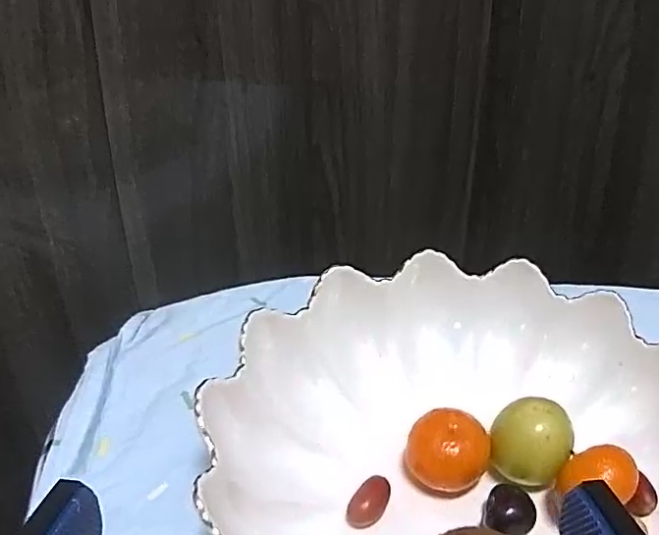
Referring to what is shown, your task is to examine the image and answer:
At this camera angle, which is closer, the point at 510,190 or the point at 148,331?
the point at 148,331

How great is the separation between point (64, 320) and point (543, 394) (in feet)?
1.250

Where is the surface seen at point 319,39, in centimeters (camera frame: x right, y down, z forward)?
(-0.9, -20.6, 51.8)

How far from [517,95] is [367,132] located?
18.6cm

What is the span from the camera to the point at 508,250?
0.734 meters

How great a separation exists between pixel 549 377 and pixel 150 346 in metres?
0.269

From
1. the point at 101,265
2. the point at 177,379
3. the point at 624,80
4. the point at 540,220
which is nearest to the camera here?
the point at 177,379

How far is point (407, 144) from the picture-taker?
0.646m

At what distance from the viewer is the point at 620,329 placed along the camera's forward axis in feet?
1.132

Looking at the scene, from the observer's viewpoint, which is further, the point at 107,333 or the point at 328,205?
the point at 328,205

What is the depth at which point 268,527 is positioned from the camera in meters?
0.264

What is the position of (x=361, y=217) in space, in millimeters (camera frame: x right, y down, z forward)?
(35, -54, 651)

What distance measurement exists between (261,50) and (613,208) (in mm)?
387

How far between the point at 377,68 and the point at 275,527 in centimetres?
44.8

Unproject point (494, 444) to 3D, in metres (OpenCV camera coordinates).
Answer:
(0.088, 0.093, 0.303)

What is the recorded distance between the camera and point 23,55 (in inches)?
14.45

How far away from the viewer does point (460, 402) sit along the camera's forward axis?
0.362 m

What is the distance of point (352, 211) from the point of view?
0.640 meters

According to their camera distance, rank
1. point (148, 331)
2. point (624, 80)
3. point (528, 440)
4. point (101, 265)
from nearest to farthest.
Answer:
1. point (528, 440)
2. point (148, 331)
3. point (101, 265)
4. point (624, 80)

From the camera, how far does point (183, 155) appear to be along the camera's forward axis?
0.486 m

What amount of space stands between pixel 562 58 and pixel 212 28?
1.178ft

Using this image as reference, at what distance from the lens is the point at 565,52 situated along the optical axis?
0.571 meters

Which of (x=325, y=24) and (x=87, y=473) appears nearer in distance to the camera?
(x=87, y=473)
